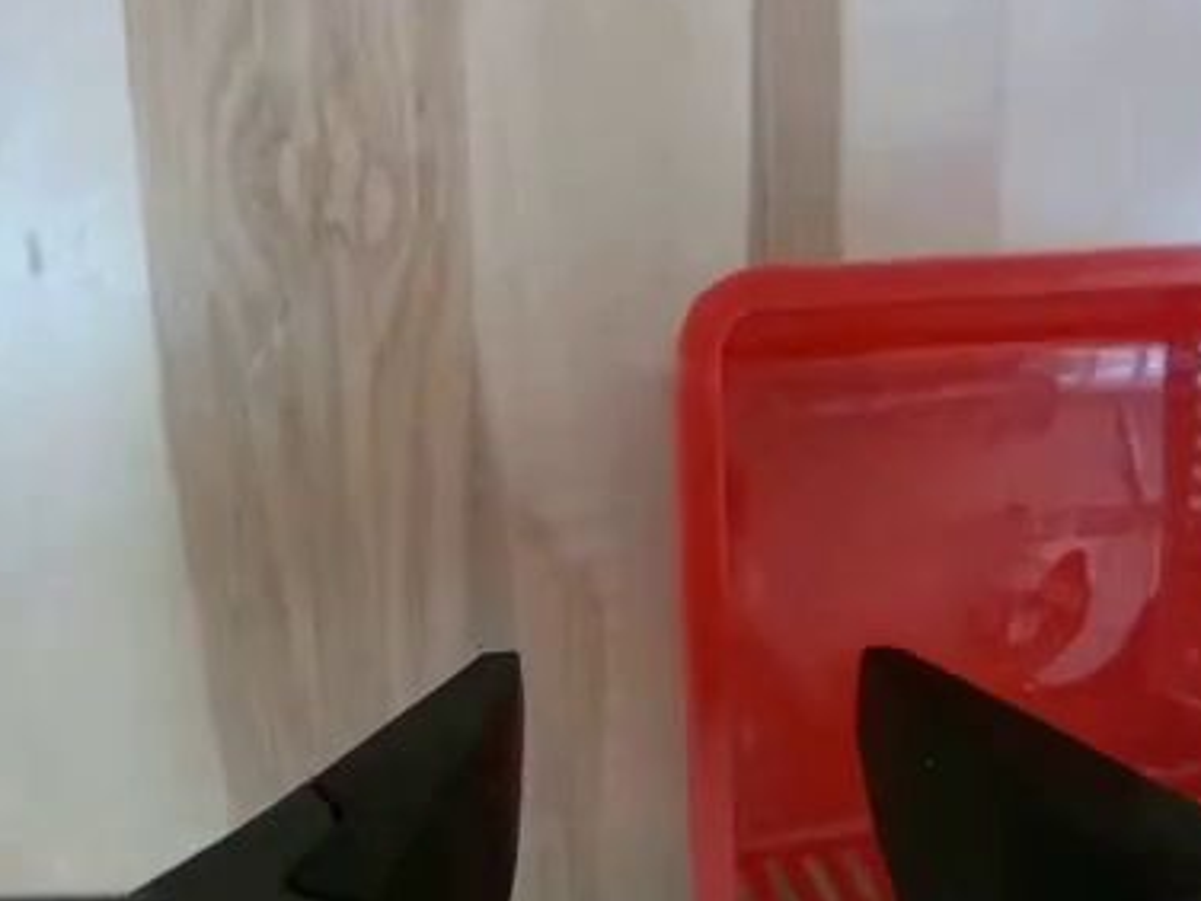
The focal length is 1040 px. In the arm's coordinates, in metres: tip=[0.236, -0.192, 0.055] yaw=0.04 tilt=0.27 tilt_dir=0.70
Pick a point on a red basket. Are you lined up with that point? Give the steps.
Red basket: pixel (1161, 573)
Where the gripper would land: (568, 561)
Offset right in the image ~ 0.113 m
Offset up in the image ~ -0.008 m
Image right, in the arm's axes = (cos(yaw), sin(yaw)) = (cos(0.04), sin(0.04)) = (0.999, 0.040)
Image up, in the arm's axes = (-sin(yaw), cos(yaw)) = (-0.040, 0.999)
Move = offset right * image right + offset up * image up = 0.113 * (0.999, 0.040) + (-0.008) * (-0.040, 0.999) = (0.113, -0.003) m
New position = tip + move = (0.236, -0.192) + (0.113, -0.003) = (0.349, -0.195) m
Length of the move = sqrt(0.113**2 + (-0.003)**2) = 0.113 m
Lined up (within 0.02 m)? 0.113 >= 0.02, so no
